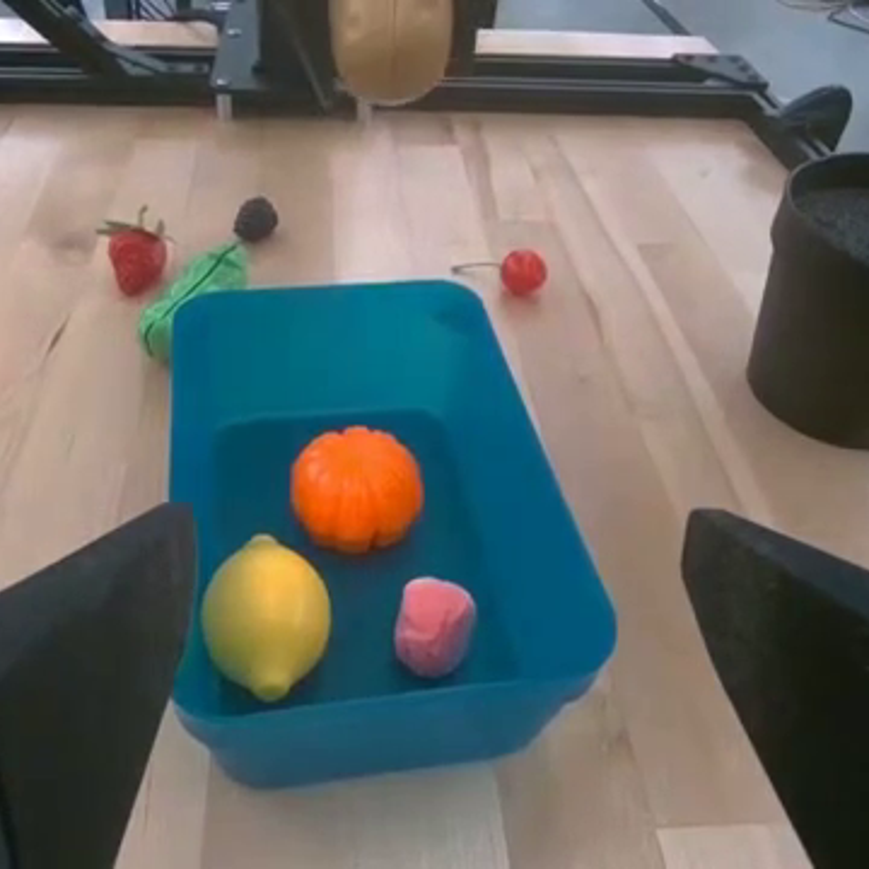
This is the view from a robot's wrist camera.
Q1. Are you pointing at the orange pumpkin closely enough that the miss is under 4 cm?
A1. no

Q2. How far ahead of your fingertips is the orange pumpkin, counting only the way the gripper faces?
A2. 17.6 cm

